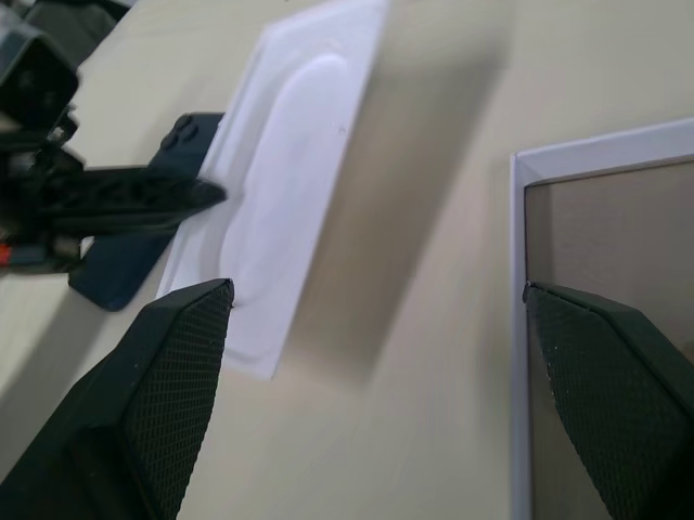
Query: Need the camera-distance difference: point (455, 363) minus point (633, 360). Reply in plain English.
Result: From the viewpoint, point (455, 363) is farther than point (633, 360) by approximately 3.2 in.
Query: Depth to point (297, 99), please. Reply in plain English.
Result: From the viewpoint of this photo, point (297, 99) is 8.1 in away.
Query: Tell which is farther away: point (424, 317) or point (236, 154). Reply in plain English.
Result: Of the two, point (424, 317) and point (236, 154), the farther is point (236, 154).
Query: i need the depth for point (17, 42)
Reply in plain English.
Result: From where the picture was taken, point (17, 42) is about 6.9 in away.
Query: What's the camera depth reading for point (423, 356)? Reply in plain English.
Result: By my estimate, point (423, 356) is 6.1 in from the camera.
